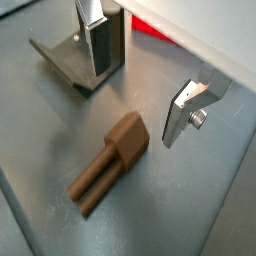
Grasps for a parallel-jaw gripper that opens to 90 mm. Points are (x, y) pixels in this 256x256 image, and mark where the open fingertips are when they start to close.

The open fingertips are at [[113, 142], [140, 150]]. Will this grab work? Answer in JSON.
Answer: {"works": false, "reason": "too_narrow"}

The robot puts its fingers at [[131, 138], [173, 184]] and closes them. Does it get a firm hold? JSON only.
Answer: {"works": false, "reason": "finger_hits_object"}

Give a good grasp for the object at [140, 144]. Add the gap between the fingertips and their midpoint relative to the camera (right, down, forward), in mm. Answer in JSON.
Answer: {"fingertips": [[90, 158], [141, 176]], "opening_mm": 63, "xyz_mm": [-12, 35, 186]}

